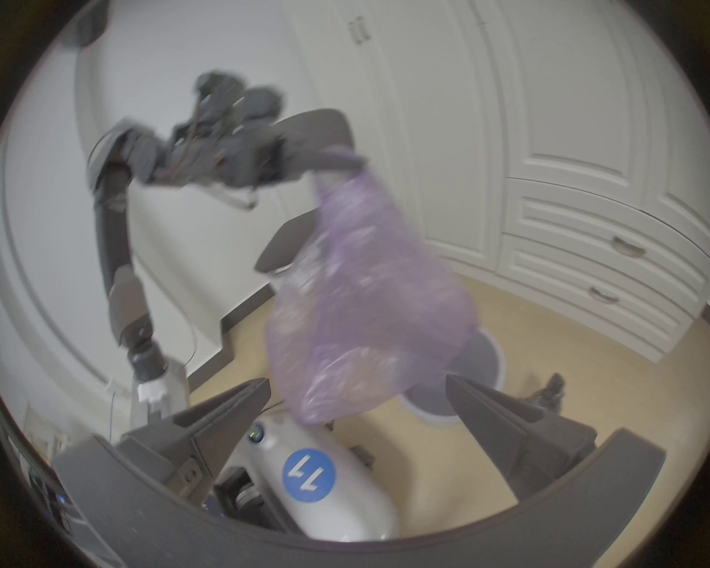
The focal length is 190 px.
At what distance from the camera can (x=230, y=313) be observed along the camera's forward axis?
3.398ft

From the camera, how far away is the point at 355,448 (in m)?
0.430

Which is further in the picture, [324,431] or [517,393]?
[517,393]

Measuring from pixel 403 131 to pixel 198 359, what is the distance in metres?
1.352

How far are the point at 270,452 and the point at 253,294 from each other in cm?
98.5

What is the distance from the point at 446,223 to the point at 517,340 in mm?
503

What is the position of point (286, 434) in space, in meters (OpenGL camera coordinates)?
(-0.132, -0.285, -0.296)

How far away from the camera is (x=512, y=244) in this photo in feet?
1.727

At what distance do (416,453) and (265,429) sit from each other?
0.378 m

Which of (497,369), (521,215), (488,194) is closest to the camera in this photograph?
(497,369)

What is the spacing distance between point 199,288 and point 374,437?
109.7 centimetres

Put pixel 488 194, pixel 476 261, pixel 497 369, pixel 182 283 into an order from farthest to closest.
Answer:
pixel 182 283 > pixel 476 261 > pixel 488 194 > pixel 497 369

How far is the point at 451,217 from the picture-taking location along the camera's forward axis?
0.664 m

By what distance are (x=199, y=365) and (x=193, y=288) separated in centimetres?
41.4

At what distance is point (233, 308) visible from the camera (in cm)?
103.5

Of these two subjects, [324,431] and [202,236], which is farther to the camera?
[202,236]

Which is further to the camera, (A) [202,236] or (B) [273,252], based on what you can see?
(A) [202,236]

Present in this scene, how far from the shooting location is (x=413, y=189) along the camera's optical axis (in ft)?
2.368

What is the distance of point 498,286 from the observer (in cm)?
67.6

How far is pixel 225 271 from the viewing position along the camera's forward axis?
37.55 inches

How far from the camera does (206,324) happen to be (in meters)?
0.818

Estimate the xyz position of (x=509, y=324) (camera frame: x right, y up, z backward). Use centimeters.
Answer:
(54.6, -13.8, -55.8)

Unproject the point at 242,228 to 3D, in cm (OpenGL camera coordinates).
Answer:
(-61.9, 31.1, -94.3)
